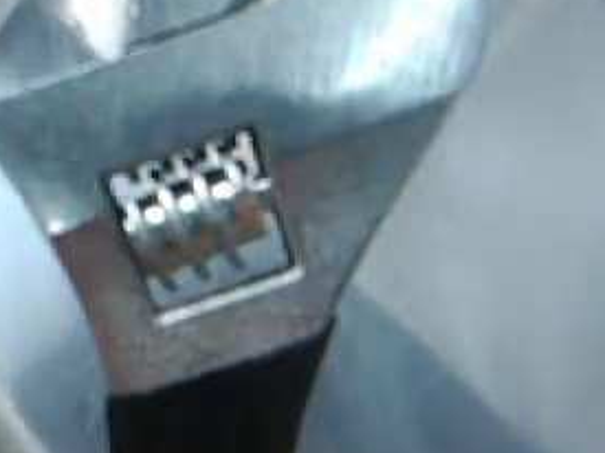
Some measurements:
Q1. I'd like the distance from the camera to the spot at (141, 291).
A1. 10.4 cm

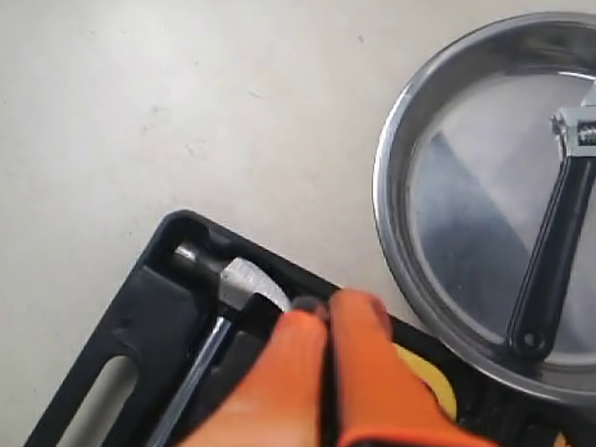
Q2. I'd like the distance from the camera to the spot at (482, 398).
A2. 35.1 cm

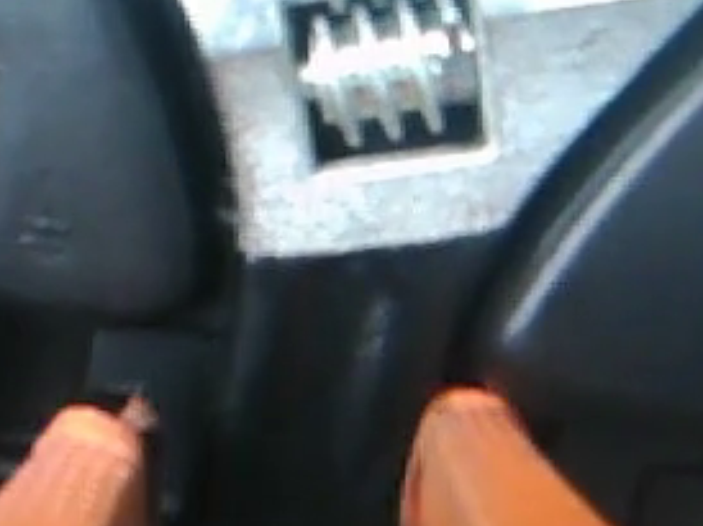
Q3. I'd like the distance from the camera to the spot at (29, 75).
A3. 10.5 cm

